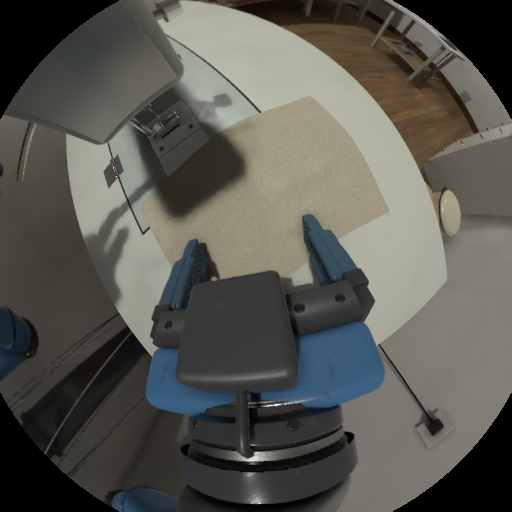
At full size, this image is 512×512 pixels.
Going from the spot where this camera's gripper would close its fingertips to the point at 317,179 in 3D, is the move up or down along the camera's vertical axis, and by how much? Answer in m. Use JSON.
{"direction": "up", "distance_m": 0.059}

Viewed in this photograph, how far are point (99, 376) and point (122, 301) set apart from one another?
22.08 inches

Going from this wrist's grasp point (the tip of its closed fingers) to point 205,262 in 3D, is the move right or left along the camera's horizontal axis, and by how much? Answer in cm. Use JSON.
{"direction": "left", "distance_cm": 4.4}

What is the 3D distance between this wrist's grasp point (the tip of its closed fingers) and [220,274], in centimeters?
4.9

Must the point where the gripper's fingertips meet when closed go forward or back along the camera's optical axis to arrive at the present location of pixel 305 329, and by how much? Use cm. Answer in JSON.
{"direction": "back", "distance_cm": 9.8}

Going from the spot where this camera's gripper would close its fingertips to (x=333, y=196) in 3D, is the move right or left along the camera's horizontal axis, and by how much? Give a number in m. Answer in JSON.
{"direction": "right", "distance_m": 0.080}

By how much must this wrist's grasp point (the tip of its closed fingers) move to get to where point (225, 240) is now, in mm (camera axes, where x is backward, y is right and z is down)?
(-9, -25, 0)

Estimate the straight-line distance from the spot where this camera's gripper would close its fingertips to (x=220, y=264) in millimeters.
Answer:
41

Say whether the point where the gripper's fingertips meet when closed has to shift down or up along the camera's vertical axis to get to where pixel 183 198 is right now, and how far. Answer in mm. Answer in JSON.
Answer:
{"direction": "up", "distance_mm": 43}

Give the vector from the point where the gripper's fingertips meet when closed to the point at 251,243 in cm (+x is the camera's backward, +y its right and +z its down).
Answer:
(-0.8, 0.0, 0.4)

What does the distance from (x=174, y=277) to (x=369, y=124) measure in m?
0.260

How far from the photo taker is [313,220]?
0.133 metres

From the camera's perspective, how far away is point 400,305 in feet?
0.553

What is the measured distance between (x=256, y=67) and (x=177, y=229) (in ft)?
0.757

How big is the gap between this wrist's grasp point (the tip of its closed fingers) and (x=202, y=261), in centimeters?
4.9

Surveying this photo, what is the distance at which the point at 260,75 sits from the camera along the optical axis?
131 mm

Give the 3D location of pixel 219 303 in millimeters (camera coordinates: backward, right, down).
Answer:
(-50, -11, 14)

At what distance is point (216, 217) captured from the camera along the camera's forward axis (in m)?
0.163

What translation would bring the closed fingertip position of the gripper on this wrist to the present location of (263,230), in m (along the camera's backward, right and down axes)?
(-0.006, 0.011, -0.009)

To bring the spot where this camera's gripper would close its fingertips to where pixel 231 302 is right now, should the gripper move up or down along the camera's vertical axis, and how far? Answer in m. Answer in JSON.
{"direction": "down", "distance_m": 0.029}
